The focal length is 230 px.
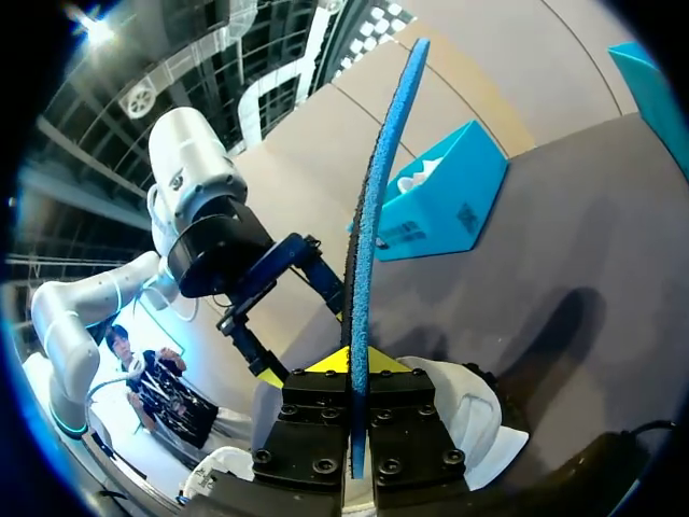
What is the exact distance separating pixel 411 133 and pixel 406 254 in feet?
5.629

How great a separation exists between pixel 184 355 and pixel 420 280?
2002 mm

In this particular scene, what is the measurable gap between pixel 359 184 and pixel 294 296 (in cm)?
104.3

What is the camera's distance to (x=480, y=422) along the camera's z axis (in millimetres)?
98

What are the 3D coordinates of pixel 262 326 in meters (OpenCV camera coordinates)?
(-0.779, 0.494, 1.646)

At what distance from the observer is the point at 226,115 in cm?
373.5

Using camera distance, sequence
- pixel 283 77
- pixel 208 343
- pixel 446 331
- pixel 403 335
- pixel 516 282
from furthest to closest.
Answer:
1. pixel 283 77
2. pixel 208 343
3. pixel 403 335
4. pixel 446 331
5. pixel 516 282

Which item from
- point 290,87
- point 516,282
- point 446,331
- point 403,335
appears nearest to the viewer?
point 516,282

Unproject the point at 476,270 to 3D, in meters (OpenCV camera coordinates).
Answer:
(0.175, 0.009, 0.309)

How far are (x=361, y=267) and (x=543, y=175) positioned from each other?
440 millimetres

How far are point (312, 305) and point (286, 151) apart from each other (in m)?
1.276

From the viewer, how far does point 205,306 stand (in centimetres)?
158.6

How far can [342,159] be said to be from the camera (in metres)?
1.752

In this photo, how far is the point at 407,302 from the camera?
0.406 meters

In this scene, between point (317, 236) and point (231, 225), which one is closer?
point (231, 225)

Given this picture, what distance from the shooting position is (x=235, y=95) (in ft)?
10.844

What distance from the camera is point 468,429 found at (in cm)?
9.4

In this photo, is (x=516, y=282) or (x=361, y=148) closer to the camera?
(x=516, y=282)

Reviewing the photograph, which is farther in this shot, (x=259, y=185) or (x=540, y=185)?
(x=259, y=185)

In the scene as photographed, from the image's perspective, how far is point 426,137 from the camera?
1.763m

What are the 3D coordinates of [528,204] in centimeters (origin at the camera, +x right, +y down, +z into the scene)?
(28.2, -10.2, 29.4)

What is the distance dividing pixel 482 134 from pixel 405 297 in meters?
0.411

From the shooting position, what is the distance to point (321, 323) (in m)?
0.706
